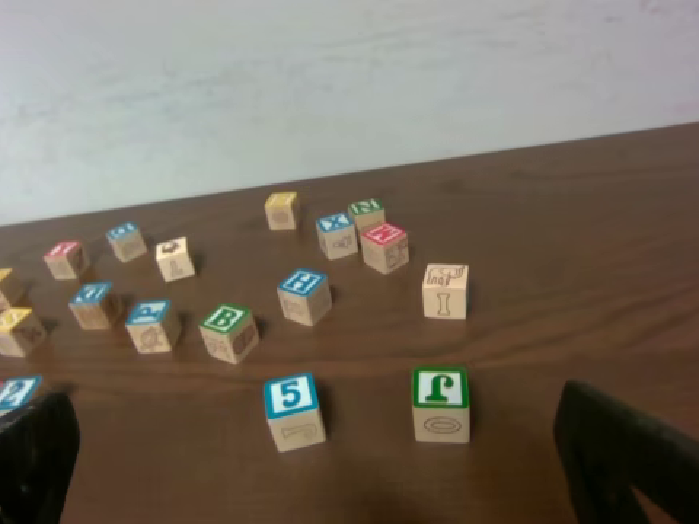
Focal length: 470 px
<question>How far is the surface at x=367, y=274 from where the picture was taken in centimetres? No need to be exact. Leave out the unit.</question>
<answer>42</answer>
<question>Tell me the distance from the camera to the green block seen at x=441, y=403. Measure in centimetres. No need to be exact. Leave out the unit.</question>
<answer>26</answer>
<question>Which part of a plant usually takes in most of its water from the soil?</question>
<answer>The roots</answer>
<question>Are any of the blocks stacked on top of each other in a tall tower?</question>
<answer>No</answer>
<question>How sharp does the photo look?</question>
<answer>The photo is slightly soft, but larger markings on the nearer blocks can still be read.</answer>
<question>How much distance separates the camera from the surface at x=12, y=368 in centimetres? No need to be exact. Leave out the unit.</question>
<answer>37</answer>
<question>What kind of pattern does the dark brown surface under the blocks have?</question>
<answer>Wood grain</answer>
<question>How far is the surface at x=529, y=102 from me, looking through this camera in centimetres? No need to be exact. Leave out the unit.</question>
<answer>58</answer>
